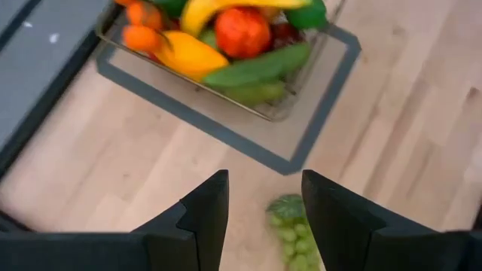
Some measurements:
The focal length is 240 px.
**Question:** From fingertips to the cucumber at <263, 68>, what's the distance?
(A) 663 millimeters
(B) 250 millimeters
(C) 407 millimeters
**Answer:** B

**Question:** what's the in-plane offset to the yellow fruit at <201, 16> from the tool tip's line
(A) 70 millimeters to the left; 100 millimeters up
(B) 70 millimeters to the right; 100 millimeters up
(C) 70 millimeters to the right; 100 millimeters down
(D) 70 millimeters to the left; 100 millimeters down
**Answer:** A

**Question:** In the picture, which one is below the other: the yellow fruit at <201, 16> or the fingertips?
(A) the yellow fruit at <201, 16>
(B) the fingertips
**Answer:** B

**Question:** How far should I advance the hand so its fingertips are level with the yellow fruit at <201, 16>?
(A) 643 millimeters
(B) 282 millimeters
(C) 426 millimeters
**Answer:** B

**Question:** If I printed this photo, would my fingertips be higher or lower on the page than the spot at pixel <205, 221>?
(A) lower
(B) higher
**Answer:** B

